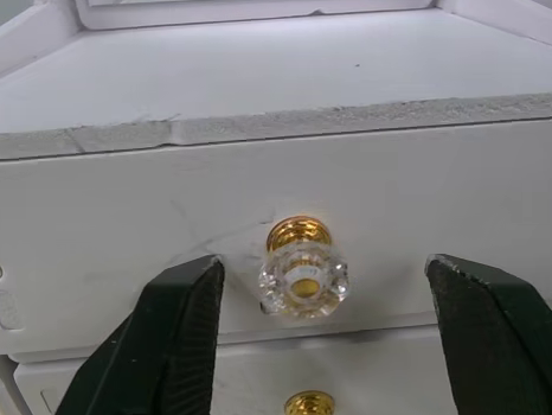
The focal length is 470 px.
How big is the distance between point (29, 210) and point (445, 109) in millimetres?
87

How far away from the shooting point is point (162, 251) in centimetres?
10.3

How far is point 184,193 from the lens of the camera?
97 millimetres

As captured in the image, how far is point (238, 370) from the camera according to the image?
11.9 cm

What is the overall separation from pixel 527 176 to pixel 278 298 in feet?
0.196

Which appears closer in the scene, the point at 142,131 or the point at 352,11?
the point at 142,131

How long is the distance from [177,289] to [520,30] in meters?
0.132

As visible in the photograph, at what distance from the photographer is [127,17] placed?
203 millimetres

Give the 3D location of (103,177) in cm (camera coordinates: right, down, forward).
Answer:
(-3.4, -0.6, 9.3)

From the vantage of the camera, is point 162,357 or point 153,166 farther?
point 153,166

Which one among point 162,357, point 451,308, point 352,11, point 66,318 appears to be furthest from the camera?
point 352,11

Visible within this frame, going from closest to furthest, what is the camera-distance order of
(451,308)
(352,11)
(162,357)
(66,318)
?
(162,357) → (451,308) → (66,318) → (352,11)

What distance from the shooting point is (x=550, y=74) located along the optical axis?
10.1 cm

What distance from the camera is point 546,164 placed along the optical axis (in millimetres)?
99

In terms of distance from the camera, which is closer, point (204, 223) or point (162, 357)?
point (162, 357)

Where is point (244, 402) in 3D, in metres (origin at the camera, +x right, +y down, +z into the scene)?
(-0.009, 0.054, 0.126)

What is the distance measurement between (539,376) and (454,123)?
0.054 meters

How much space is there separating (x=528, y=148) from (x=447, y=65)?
25 mm

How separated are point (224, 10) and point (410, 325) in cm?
15.2

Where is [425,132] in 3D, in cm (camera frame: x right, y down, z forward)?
(3.0, -1.5, 9.5)

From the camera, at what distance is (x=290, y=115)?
90 millimetres

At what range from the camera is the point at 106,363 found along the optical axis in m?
0.064

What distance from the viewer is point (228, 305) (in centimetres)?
10.9
